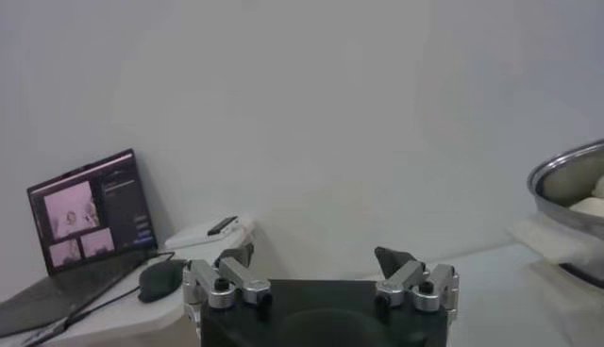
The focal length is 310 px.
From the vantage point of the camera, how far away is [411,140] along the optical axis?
2.089 feet

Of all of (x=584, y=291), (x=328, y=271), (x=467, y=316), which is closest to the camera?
(x=584, y=291)

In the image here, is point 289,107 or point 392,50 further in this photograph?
point 289,107

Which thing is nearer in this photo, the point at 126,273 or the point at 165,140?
the point at 126,273

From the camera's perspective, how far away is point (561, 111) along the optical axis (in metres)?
0.577

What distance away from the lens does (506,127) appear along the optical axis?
0.600 metres

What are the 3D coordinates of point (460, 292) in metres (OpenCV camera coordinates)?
(0.285, 0.215, 0.562)

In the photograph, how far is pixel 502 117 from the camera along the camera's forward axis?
598 millimetres

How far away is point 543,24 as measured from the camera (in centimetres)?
55.3

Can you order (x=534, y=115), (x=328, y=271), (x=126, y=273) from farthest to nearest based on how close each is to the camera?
1. (x=328, y=271)
2. (x=126, y=273)
3. (x=534, y=115)

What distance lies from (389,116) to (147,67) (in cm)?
55.4

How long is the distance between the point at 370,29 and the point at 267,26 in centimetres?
21.0

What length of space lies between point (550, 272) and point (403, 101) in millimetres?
387

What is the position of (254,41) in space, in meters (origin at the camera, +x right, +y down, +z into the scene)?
(-0.104, -0.282, 0.653)

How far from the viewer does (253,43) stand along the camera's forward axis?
65.4 centimetres

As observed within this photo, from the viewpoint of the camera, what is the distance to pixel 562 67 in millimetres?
562

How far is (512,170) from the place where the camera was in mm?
614

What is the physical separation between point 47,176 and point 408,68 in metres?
0.943

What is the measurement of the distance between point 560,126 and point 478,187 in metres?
0.181

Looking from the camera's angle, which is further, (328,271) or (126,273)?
(328,271)

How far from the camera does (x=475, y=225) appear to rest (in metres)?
0.649

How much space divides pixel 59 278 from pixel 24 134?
390mm

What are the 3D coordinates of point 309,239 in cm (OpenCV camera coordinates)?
(1.3, 15.1, 72.2)
